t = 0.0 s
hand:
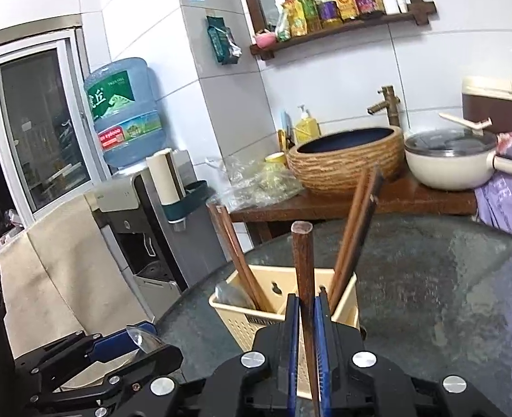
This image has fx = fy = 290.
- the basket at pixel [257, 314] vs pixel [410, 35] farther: Pixel [410, 35].
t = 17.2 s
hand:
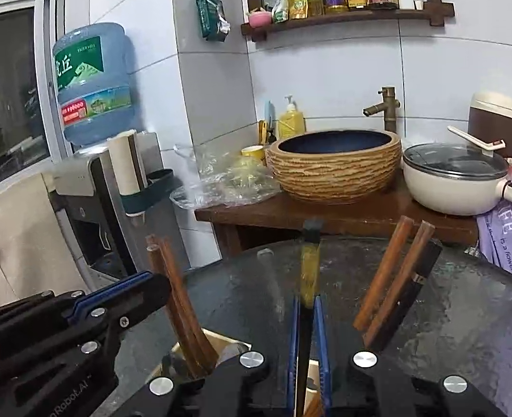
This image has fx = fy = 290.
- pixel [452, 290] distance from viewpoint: 38.6 cm.
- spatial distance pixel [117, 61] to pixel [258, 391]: 100.3 cm.
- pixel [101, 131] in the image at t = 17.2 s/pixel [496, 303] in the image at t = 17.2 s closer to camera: Pixel [496, 303] in the image at t = 17.2 s.
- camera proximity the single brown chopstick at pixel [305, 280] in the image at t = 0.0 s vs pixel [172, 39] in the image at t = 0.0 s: The single brown chopstick at pixel [305, 280] in the image at t = 0.0 s.
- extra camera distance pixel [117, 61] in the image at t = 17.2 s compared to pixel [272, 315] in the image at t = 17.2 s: 34.7 cm.
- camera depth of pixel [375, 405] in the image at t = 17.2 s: 5.6 cm.
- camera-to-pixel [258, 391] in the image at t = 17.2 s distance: 6.8 cm.
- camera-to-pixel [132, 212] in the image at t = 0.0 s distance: 98.9 cm.
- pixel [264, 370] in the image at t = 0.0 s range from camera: 7.4 cm.
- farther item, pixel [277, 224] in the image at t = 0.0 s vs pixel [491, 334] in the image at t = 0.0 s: Pixel [277, 224] in the image at t = 0.0 s.
